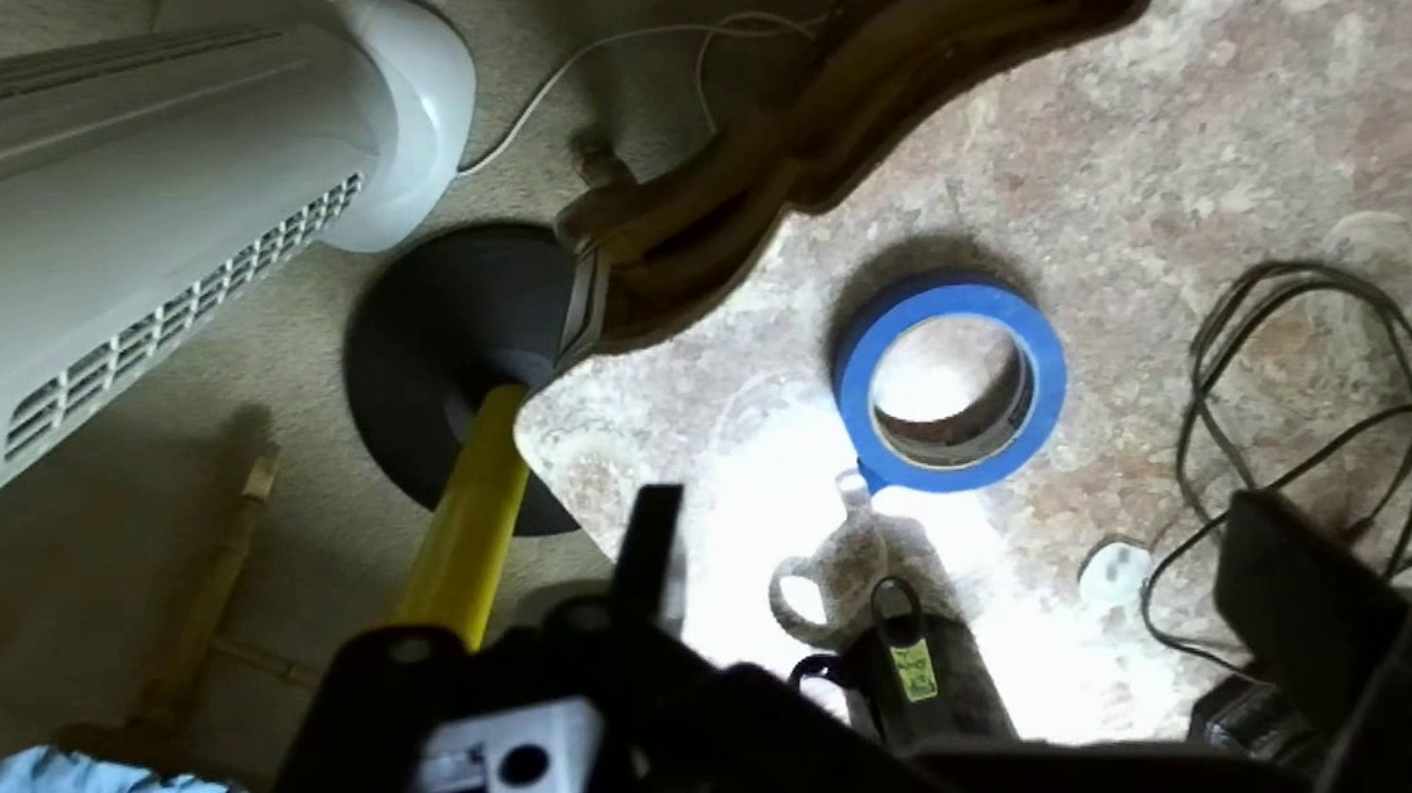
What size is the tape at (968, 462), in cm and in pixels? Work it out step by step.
Actual size ≈ 10.6 cm
Edge pixels: (841, 417), (1059, 344)
Size in pixels = √((1059 − 841)² + (417 − 344)²) = 230 px
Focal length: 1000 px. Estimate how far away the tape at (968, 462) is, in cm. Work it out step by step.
Depth = focal length × actual size / size in pixels = 1000 × 10.6 / 230 = 46.1 cm
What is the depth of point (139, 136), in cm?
52.5
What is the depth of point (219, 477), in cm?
114.2
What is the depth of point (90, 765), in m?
0.711
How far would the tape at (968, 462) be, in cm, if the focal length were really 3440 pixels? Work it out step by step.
Depth = focal length × actual size / size in pixels = 3440 × 10.6 / 230 = 158.5 cm
